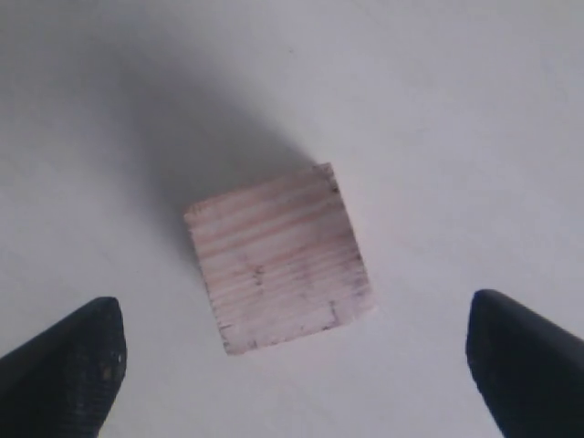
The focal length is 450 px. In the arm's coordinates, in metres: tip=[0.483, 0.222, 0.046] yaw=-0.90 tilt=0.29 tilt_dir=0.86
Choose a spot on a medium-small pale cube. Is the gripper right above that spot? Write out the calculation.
Medium-small pale cube: pixel (280, 260)
Going straight down, the gripper lands at: (297, 305)
Error right in the image ≈ -0.006 m
Error up in the image ≈ 0.014 m
Image right, in the arm's axes = (cos(yaw), sin(yaw)) = (cos(-0.90), sin(-0.90)) = (0.622, -0.783)
Image up, in the arm's axes = (-sin(yaw), cos(yaw)) = (0.783, 0.622)
Move = error right × image right + error up × image up = -0.006 × (0.622, -0.783) + 0.014 × (0.783, 0.622) = (0.007, 0.013) m
Target = tip + move = (0.483, 0.222) + (0.007, 0.013) = (0.490, 0.235) m
Length of the move = √(0.007² + 0.013²) = 0.015 m
Lined up (within 0.02 m)? 0.015 < 0.02, so yes
